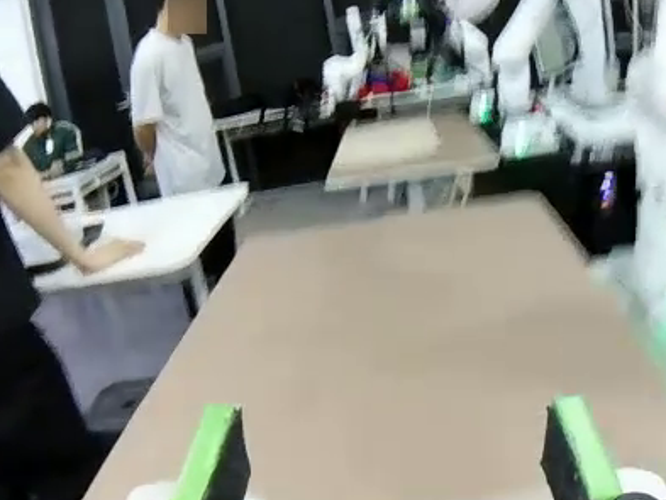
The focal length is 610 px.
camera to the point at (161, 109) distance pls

2.401m

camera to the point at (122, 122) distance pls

5.195m

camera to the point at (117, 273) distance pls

1.255m

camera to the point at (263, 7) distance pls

4.836m

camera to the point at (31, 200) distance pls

1.119m

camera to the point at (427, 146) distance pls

2.310m

